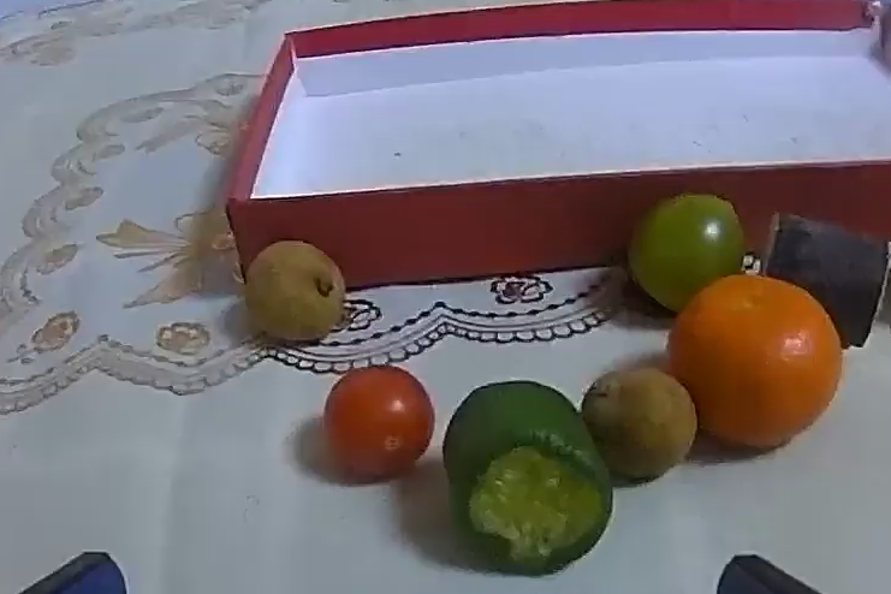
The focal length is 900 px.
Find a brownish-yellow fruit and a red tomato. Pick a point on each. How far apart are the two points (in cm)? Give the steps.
Brownish-yellow fruit: pixel (297, 296), depth ~ 25.4 cm
Red tomato: pixel (376, 415), depth ~ 20.7 cm
Offset in the image plane ~ 3.9 cm
Depth offset = 25.4 - 20.7 = 4.7 cm
Total distance = sqrt(offset in the image plane**2 + depth offset**2) = sqrt(3.9**2 + 4.7**2) = 6.1 cm
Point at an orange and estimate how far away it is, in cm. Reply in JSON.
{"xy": [758, 350], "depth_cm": 19.7}
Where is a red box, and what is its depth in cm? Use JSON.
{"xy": [504, 138], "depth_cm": 36.6}
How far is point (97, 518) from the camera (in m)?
0.21
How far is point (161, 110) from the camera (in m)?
0.45
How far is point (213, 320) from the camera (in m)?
0.28
